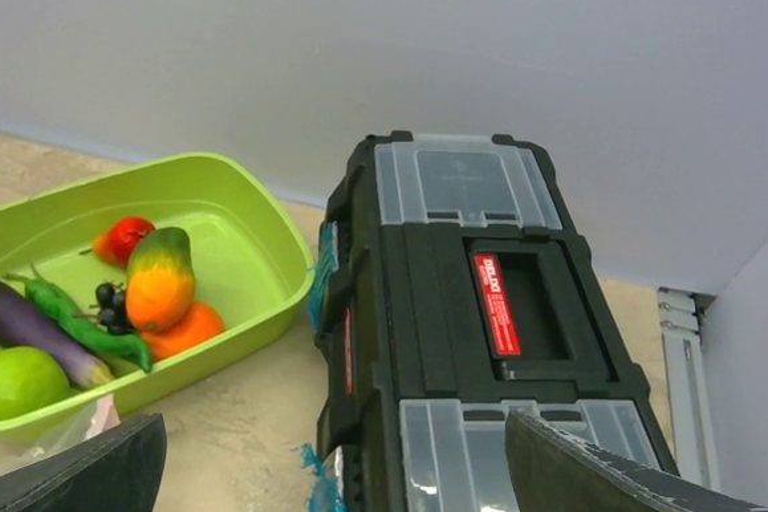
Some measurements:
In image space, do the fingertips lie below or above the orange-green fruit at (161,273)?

below

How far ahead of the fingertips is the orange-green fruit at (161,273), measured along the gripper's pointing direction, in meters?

0.305 m

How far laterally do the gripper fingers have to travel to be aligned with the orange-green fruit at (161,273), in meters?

0.156 m left

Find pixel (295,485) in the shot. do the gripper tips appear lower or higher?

higher

